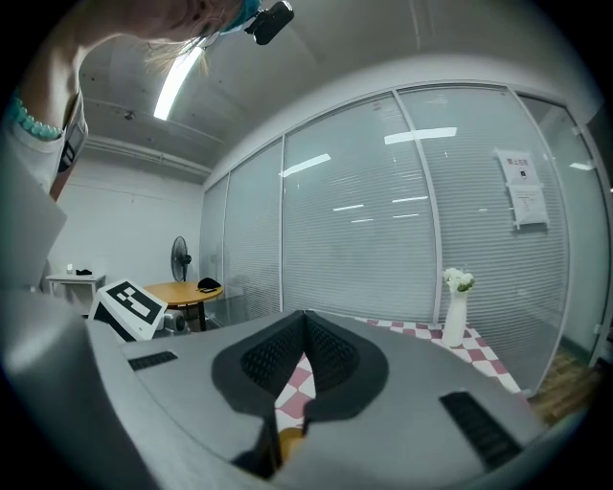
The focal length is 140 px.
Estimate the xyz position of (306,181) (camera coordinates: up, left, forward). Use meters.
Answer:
(0.494, 0.019, 1.110)

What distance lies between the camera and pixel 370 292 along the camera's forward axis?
0.801m

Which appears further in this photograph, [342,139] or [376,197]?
[342,139]

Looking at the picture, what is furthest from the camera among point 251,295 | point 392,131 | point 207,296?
point 251,295

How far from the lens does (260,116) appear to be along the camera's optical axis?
1.611m

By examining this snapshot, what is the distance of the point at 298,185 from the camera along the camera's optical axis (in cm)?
115.0

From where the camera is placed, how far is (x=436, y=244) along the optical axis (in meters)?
0.612

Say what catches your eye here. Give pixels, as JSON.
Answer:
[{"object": "container", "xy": [288, 443]}]

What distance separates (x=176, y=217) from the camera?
2.131 m

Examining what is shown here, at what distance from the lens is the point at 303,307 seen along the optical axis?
3.442ft

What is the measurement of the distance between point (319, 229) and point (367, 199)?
37.9cm

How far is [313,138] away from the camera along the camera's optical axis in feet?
3.606

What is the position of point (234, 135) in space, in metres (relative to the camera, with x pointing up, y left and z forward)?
(1.838, 1.269, 1.977)

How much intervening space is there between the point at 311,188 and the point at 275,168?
0.530 metres

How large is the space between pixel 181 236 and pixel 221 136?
83.62 inches

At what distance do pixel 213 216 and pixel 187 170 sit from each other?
117.3cm

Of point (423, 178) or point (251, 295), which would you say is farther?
point (251, 295)

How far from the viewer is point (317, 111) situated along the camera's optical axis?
1079 mm
